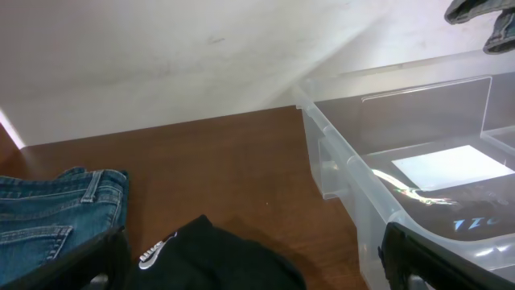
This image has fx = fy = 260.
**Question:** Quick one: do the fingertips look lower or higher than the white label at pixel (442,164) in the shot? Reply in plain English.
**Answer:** The fingertips are lower in the shot.

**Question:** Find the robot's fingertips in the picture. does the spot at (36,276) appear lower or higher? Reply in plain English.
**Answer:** The spot at (36,276) is lower in the picture.

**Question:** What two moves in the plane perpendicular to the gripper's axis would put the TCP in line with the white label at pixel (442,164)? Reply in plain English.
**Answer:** Shift 255 mm to the right and 109 mm down.

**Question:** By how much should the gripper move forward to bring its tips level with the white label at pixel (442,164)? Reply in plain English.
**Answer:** Estimated 240 mm.

